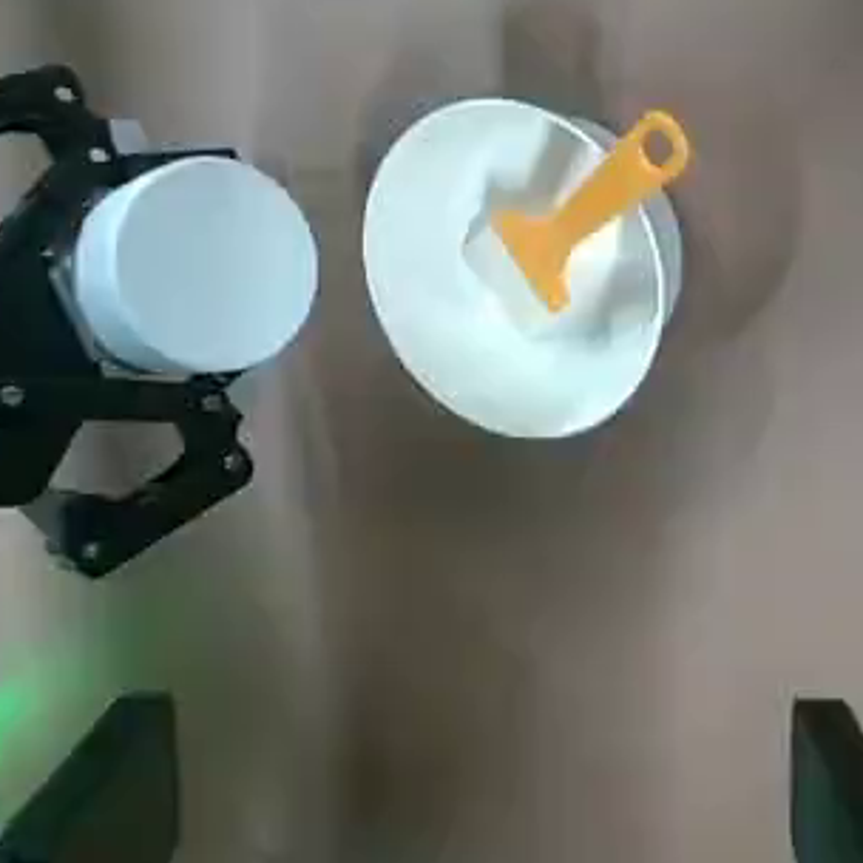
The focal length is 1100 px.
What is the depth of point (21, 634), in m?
0.687
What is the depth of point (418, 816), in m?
0.551
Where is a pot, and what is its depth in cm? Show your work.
Position in the image: (200, 265)
Opposite edges: (72, 280), (317, 251)
Size in pixels = √((317 − 72)² + (280 − 251)²) = 247 px
Physical size ≈ 5.9 cm
Distance = focal length × physical size ÷ size in pixels = 1100 × 5.9 ÷ 247 = 26.3 cm
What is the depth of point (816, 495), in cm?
39.4
